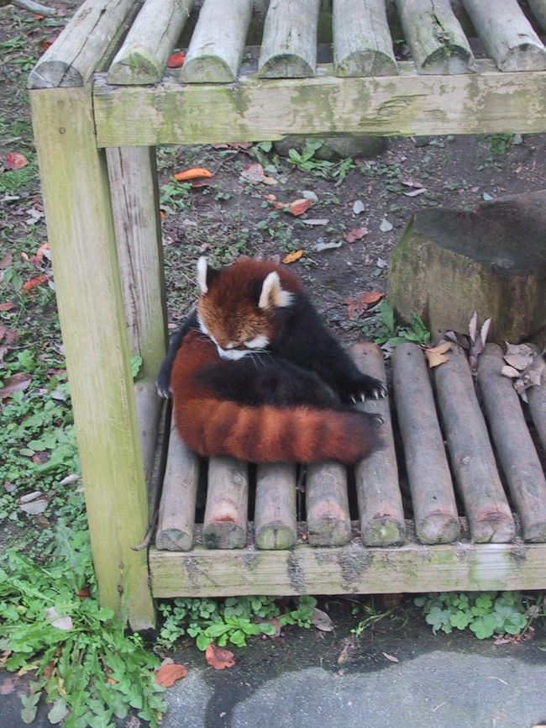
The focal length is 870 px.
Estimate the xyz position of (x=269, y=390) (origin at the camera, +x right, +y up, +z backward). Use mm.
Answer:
(-13, -88, -2883)

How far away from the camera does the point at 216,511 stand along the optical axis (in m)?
2.64

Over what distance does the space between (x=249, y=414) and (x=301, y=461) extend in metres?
0.22

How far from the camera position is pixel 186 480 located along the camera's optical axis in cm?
283

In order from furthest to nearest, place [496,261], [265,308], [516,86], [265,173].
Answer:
[265,173] > [496,261] > [265,308] > [516,86]

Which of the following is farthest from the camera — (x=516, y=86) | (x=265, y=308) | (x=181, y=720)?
(x=265, y=308)

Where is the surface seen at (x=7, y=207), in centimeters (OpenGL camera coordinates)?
(-154, 90, -502)

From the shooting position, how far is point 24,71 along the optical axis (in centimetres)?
591

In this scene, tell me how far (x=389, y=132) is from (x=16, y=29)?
5.19 metres

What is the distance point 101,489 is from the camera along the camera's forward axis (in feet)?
8.16

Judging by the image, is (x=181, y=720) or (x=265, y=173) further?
(x=265, y=173)

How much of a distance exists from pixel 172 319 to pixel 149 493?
1709mm

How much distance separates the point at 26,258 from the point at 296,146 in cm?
195

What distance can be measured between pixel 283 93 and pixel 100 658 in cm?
172

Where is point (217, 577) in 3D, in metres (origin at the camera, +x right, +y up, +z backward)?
(-0.17, -0.65, -2.64)

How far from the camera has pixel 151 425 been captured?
3.15m

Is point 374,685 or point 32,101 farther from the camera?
point 374,685

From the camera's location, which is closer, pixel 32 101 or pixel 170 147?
pixel 32 101

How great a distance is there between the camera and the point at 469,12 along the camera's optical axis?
2.21 meters

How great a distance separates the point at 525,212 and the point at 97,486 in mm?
2320

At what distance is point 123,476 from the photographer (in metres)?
2.46

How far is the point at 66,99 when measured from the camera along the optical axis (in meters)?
1.93

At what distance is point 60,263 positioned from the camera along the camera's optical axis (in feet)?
7.02
